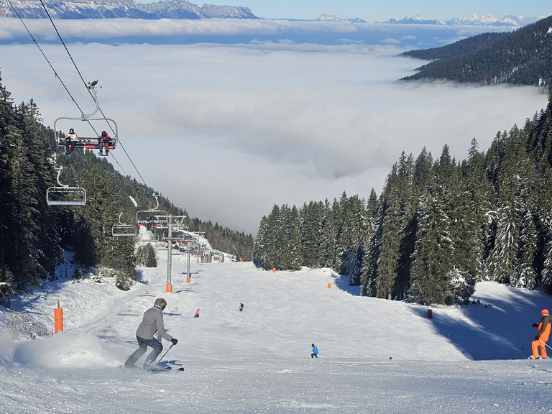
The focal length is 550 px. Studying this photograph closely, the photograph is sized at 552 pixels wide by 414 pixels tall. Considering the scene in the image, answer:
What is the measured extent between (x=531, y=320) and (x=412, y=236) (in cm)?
1562

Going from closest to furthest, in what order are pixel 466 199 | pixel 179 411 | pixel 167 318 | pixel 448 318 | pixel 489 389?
1. pixel 179 411
2. pixel 489 389
3. pixel 167 318
4. pixel 448 318
5. pixel 466 199

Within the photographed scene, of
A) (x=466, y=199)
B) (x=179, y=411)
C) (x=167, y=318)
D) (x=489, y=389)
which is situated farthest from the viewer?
(x=466, y=199)

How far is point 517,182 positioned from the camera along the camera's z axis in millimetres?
70250

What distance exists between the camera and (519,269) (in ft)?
205

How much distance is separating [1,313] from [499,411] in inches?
838

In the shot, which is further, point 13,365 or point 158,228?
point 158,228

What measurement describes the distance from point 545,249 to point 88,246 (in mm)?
48528

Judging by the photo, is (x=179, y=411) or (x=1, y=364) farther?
(x=1, y=364)

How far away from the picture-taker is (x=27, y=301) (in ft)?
103

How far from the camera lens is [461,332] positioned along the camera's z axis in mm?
41250

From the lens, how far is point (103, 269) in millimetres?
55688

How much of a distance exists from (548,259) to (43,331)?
50997mm

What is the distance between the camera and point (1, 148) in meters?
32.8

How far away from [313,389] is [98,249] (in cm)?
5097

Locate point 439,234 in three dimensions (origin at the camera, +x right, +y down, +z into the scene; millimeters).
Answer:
(15670, 2652, 52312)

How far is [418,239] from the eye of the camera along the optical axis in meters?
53.5

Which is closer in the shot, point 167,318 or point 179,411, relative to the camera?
point 179,411

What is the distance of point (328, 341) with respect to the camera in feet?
102

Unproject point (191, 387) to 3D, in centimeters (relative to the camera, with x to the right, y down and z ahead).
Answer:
(-172, 366, 1111)

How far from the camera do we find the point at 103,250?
58.8 meters

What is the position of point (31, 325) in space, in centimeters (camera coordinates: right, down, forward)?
(-1083, 528, 2422)

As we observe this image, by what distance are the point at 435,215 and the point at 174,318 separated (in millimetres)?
28844
